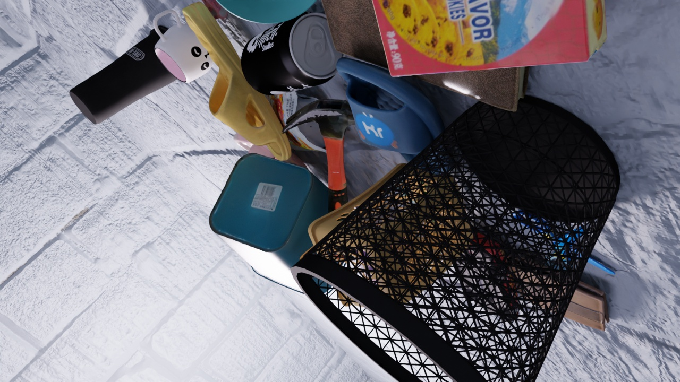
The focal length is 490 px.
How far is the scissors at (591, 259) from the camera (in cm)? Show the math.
Opposite edges: (520, 215), (613, 275)
True span across the line of sight ≈ 12.8 cm
Span in pixels = √((613 - 520)² + (275 - 215)²) = 111 px
Distance from the camera = focal length × true span / span in pixels = 490 × 12.8 / 111 = 56.5 cm
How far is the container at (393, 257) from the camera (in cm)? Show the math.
Opposite edges: (358, 274), (455, 179)
True span across the line of sight ≈ 17.8 cm
Span in pixels = √((455 - 358)² + (274 - 179)²) = 136 px
Distance from the camera = focal length × true span / span in pixels = 490 × 17.8 / 136 = 64.1 cm
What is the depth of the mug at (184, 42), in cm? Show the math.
Opposite edges: (155, 16), (198, 78)
True span across the line of sight ≈ 12.5 cm
Span in pixels = √((198 - 155)² + (78 - 16)²) = 75 px
Distance from the camera = focal length × true span / span in pixels = 490 × 12.5 / 75 = 81.7 cm
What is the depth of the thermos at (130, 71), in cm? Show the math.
Opposite edges: (73, 100), (159, 37)
True span across the line of sight ≈ 20.1 cm
Span in pixels = √((159 - 73)² + (100 - 37)²) = 107 px
Distance from the camera = focal length × true span / span in pixels = 490 × 20.1 / 107 = 92.0 cm
